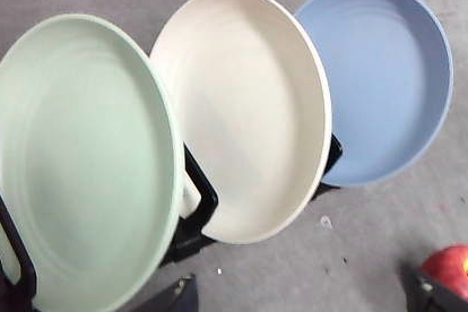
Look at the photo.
Query: Should someone push the apple rightward, as the camera sees it, to bring it within the gripper's reach? Format: JSON
Result: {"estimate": "no"}
Query: If someone blew on the green plate located at [80, 140] from the side facing away from the middle of the photo, which way would it drift in the image, right or left? Format: JSON
Result: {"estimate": "right"}
Query: If something struck the blue plate located at [381, 44] on its right as seen in the photo, would the blue plate located at [381, 44] move toward the middle or the edge of the frame? Format: JSON
Result: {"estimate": "the middle"}
